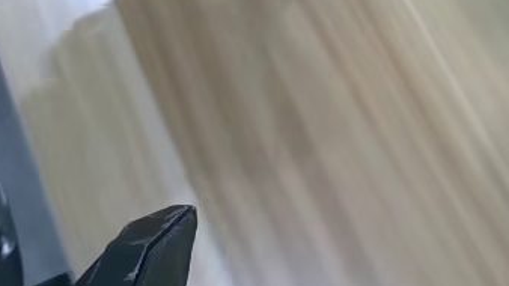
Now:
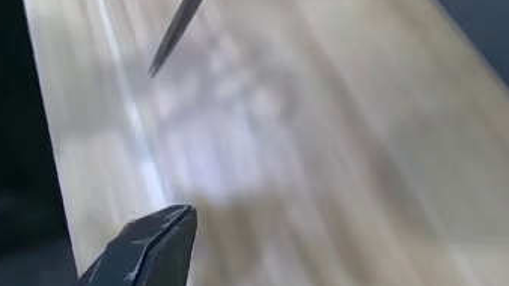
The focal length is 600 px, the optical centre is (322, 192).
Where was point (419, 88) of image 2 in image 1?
out of view
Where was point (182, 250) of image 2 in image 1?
on the gripper
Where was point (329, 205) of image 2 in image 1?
out of view
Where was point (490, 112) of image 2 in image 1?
out of view
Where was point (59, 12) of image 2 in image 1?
out of view
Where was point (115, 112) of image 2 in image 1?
out of view
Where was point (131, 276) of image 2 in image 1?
on the gripper
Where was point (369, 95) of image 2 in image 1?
out of view
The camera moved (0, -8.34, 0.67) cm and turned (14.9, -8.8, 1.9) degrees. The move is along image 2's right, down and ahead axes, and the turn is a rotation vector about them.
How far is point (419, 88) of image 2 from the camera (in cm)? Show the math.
Match in image 1: out of view, so can't triangulate
Estimated depth ≈ 40.3 cm
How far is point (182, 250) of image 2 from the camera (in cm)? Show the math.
Match in image 1: it moves with the camera, so can't triangulate
Estimated depth ≈ 11.7 cm
